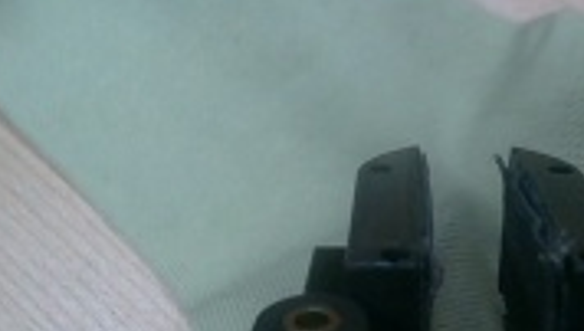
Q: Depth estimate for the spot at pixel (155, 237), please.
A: It's roughly 11.2 cm from the lens.
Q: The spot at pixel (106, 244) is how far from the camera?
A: Looks like 12.8 cm.
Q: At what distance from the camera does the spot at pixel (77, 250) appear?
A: The spot at pixel (77, 250) sits about 13.5 cm away.
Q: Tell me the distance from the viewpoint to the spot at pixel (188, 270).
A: Approximately 10.7 cm.
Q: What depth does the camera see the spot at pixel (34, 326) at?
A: That's 13.1 cm.
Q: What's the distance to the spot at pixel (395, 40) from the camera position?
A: About 11.8 cm.
